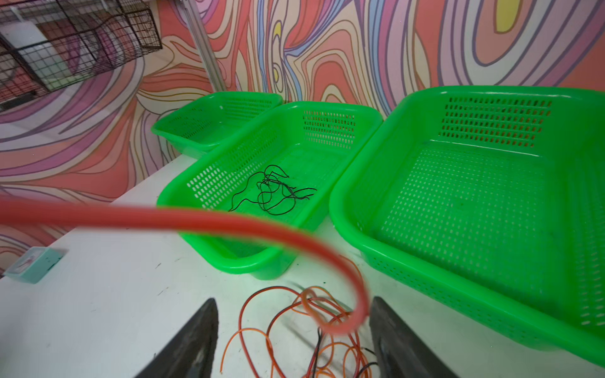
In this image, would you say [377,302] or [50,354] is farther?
[50,354]

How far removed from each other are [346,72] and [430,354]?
1.766 ft

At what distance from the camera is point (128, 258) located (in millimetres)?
403

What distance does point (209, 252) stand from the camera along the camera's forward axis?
239mm

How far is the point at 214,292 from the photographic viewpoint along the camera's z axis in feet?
1.02

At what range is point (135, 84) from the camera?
0.61m

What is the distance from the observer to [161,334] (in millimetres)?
286

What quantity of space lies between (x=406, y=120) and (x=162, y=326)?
500 mm

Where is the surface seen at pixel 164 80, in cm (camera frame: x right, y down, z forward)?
(-39.0, -31.5, 65.8)

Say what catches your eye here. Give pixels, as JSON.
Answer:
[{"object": "black cable", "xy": [272, 193]}, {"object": "red cable", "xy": [229, 222]}]

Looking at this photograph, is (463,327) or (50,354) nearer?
(463,327)

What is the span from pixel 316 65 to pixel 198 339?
1.902 ft

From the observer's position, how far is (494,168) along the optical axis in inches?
13.82

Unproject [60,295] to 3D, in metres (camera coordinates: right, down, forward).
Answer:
(-0.411, 0.180, 0.376)

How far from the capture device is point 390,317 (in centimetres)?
7.7

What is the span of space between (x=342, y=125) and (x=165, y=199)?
0.36 metres

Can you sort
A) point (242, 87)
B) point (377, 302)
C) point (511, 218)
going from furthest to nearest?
point (242, 87) → point (511, 218) → point (377, 302)

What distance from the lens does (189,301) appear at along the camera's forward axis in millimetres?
312
